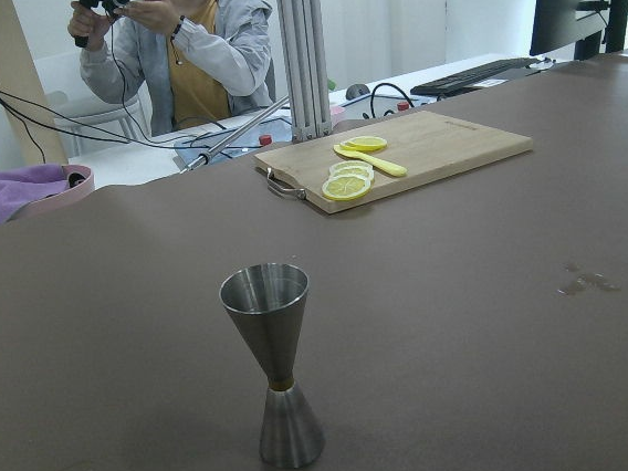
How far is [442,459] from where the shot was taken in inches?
11.66

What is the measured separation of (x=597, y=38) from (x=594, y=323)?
4.536 ft

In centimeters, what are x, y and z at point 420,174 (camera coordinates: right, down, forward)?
(13.4, -7.7, 65.0)

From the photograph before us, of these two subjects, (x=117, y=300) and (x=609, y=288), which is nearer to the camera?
(x=609, y=288)

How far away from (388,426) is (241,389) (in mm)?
108

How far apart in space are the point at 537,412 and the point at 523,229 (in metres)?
0.251

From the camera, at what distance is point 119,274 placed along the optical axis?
536 mm

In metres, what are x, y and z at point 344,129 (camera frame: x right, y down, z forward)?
(0.052, -0.182, 0.892)

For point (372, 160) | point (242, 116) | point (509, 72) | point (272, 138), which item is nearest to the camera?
point (372, 160)

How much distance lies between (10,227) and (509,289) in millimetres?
628

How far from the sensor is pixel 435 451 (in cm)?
30.1

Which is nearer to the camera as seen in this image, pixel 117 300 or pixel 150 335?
pixel 150 335

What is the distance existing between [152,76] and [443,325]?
1423 mm

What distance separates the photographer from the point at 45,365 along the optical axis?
0.412 m

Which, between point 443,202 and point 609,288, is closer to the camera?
point 609,288

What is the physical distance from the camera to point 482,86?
1.238 metres

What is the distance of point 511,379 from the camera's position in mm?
346

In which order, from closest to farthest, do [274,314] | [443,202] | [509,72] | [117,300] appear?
[274,314] < [117,300] < [443,202] < [509,72]

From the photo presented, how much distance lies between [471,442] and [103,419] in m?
0.245

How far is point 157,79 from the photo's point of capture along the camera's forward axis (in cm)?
157.2

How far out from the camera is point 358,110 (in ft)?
4.366

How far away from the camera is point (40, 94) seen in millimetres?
1197

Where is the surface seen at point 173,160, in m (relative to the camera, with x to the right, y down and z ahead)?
(-0.337, -0.179, 1.229)
